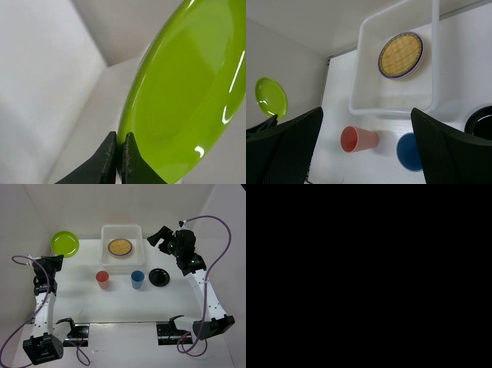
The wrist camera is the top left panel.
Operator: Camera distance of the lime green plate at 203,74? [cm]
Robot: 19.7 centimeters from the camera.
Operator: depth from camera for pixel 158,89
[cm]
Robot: I'd estimate 17.2 centimeters.
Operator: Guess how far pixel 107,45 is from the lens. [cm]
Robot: 66.5 centimeters.
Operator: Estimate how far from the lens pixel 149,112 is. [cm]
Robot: 17.5 centimeters.
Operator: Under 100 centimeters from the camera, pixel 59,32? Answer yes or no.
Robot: yes
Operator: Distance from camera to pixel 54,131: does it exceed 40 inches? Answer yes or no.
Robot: no
